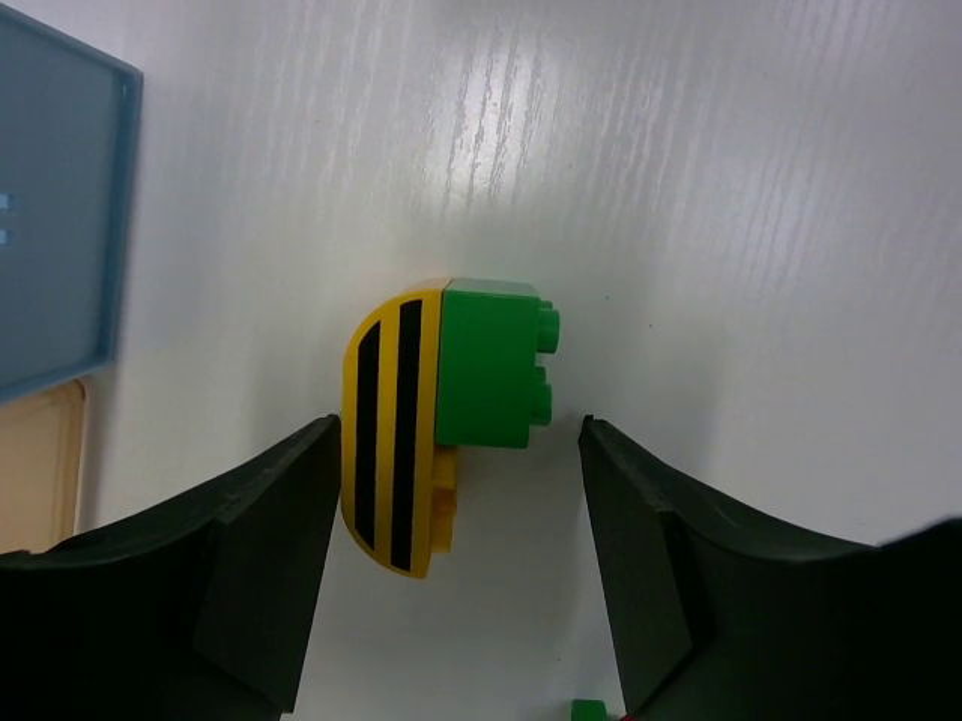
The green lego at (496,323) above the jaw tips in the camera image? yes
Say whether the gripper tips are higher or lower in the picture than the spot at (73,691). higher
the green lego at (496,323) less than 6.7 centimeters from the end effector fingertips yes
